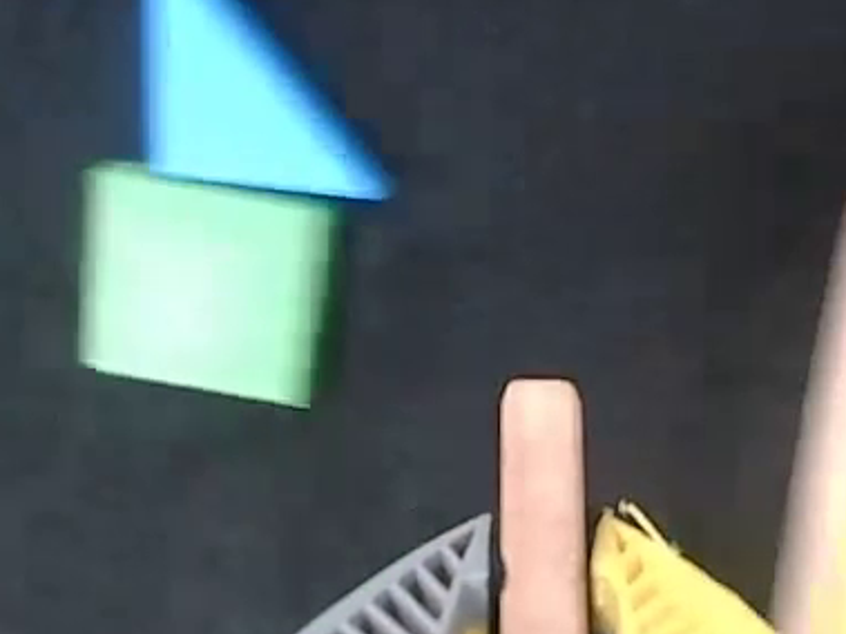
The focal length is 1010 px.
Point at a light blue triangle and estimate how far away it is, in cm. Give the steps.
Pixel: (239, 81)
Endpoints: (147, 167), (285, 53)
Size in the image = sqrt((285 - 147)^2 + (167 - 53)^2) = 179 px
Physical size: about 2.9 cm
Depth = focal length * physical size / size in the image = 1010 * 2.9 / 179 = 16.4 cm
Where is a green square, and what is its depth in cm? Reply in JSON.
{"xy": [210, 282], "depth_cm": 16.8}
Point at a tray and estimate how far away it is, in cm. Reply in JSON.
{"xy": [831, 427], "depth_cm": 18.3}
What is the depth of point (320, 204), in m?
0.17
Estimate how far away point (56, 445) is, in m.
0.19
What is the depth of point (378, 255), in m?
0.17
